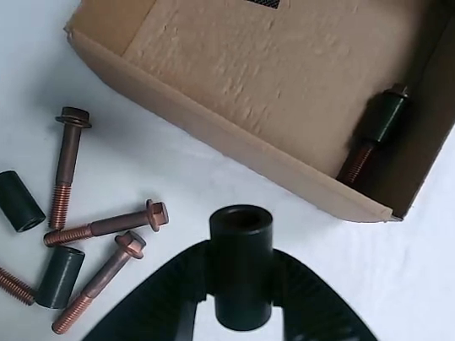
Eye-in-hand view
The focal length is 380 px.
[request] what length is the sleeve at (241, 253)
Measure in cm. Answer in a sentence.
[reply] The real-world length of the sleeve at (241, 253) comes to approximately 4.4 centimetres.
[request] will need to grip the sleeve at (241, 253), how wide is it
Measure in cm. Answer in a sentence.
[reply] The sleeve at (241, 253) measures 1.9 centimetres across.
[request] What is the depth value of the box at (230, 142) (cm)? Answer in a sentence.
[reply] The box at (230, 142) appears at a camera distance of 21.5 centimetres.
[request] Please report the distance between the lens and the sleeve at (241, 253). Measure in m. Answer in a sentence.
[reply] The sleeve at (241, 253) is at a depth of 0.118 metres.
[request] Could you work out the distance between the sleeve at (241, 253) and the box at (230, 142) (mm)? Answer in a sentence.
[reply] The 3D distance between the sleeve at (241, 253) and the box at (230, 142) comes to 109 millimetres.
